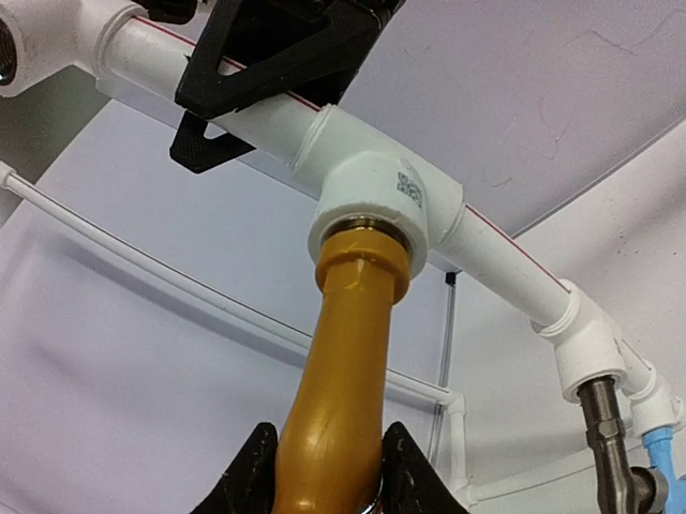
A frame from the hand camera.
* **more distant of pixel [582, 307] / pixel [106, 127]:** Pixel [106, 127]
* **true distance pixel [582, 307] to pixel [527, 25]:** 46.4 centimeters
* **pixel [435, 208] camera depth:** 12.4 centimeters
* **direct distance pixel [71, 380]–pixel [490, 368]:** 71.2 centimeters
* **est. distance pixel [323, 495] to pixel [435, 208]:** 9.7 centimeters
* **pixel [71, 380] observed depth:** 44.0 centimeters
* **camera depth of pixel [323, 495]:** 6.2 centimeters
